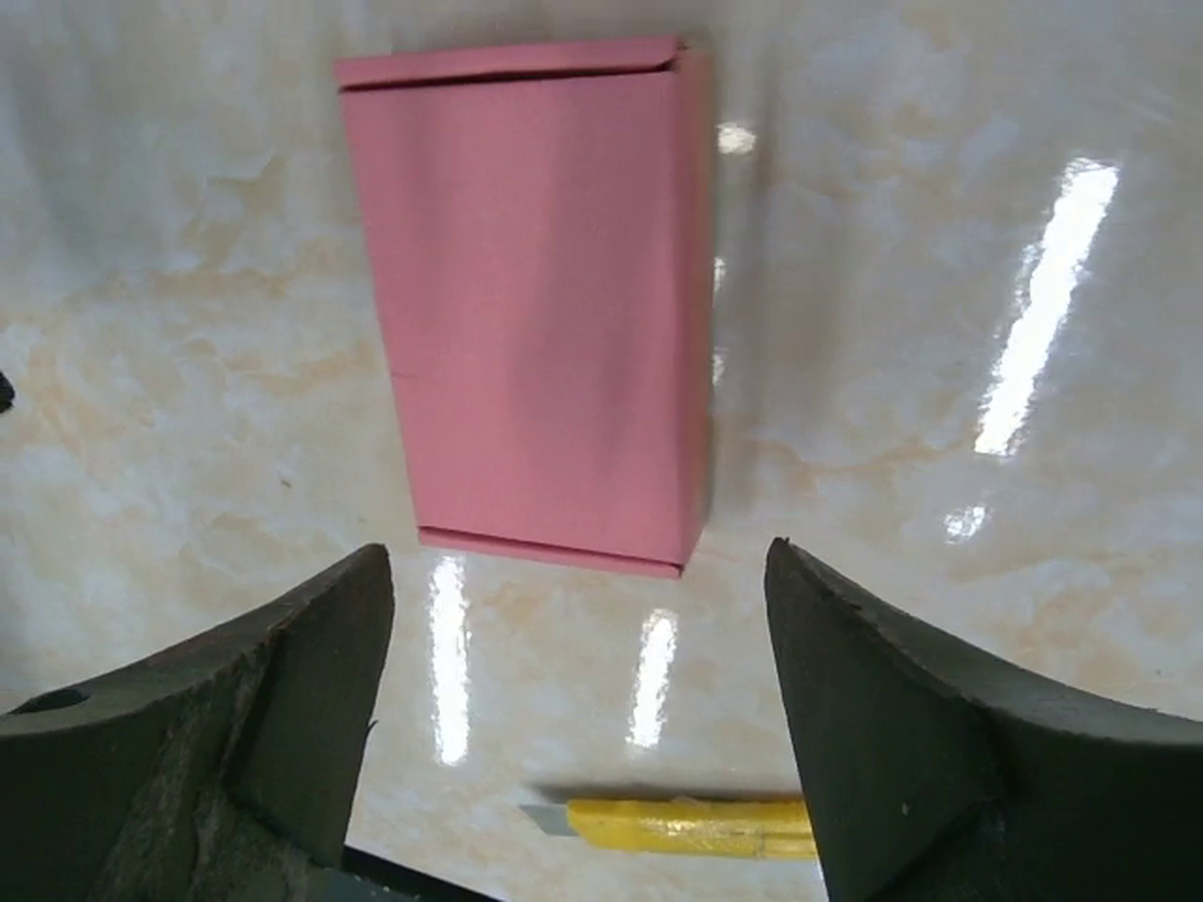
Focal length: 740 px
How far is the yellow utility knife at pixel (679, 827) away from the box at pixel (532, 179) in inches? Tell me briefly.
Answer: It's about 8.8 in.
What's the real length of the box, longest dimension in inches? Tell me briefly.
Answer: around 5.0 in
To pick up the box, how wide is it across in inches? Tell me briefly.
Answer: About 3.3 in across.
